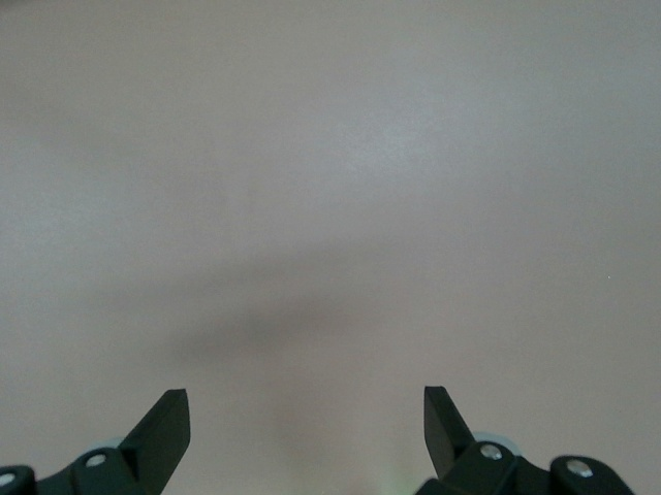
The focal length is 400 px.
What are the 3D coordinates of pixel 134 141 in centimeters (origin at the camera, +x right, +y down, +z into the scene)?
(-30.9, -16.7, 61.8)

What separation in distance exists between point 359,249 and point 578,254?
0.34m

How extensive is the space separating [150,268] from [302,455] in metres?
0.41

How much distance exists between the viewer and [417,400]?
2.177 feet

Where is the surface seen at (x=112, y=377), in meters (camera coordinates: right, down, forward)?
(-0.376, 0.220, 0.675)

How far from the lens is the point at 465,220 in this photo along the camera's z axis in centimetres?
61.9

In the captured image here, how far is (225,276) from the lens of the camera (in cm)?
64.4

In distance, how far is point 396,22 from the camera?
22.86 inches

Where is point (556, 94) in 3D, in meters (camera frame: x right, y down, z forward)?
(0.331, -0.230, 0.588)

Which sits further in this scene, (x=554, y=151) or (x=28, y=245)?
(x=28, y=245)

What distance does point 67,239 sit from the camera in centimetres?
64.3

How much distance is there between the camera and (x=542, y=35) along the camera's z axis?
57.7 cm

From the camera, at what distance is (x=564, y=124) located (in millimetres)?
593

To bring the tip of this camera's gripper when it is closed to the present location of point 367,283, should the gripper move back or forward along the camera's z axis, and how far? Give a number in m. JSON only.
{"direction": "forward", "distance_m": 0.475}

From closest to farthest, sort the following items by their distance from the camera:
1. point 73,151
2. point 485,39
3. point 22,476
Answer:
point 22,476, point 485,39, point 73,151

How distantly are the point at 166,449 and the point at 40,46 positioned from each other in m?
0.72

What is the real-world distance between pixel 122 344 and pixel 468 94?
683mm

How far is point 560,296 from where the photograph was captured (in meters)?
0.63

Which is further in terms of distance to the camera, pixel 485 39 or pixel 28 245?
pixel 28 245

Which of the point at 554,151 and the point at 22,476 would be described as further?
the point at 554,151

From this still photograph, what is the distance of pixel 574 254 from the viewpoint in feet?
2.04

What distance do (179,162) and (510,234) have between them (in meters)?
0.53

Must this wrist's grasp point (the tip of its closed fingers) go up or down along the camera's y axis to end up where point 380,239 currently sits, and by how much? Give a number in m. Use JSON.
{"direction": "up", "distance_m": 0.074}

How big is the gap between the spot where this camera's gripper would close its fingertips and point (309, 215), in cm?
47.7

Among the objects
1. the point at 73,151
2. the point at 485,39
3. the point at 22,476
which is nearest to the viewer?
the point at 22,476

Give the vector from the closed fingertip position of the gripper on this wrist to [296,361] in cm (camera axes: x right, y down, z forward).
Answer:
(-4.9, 12.6, 49.7)

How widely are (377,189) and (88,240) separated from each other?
1.548 feet
